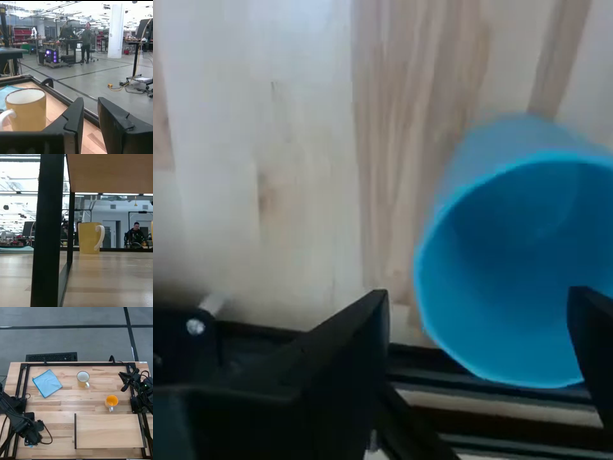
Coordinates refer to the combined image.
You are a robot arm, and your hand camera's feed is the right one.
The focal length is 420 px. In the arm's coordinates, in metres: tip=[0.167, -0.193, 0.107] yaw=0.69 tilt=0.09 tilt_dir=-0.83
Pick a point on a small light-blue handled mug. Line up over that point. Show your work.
Small light-blue handled mug: pixel (556, 257)
Where the gripper would land: (457, 176)
Offset right in the picture ~ 0.049 m
Offset up in the picture ~ -0.034 m
Picture right, in the arm's axes = (cos(yaw), sin(yaw)) = (cos(0.69), sin(0.69)) = (0.771, 0.637)
Picture up, in the arm's axes = (-sin(yaw), cos(yaw)) = (-0.637, 0.771)
Move = offset right * picture right + offset up * picture up = 0.049 * (0.771, 0.637) + (-0.034) * (-0.637, 0.771) = (0.059, 0.005) m
Target = tip + move = (0.167, -0.193) + (0.059, 0.005) = (0.226, -0.188) m
Length of the move = sqrt(0.059**2 + 0.005**2) = 0.059 m
Lined up already (within 0.02 m)? 0.059 >= 0.02, so no
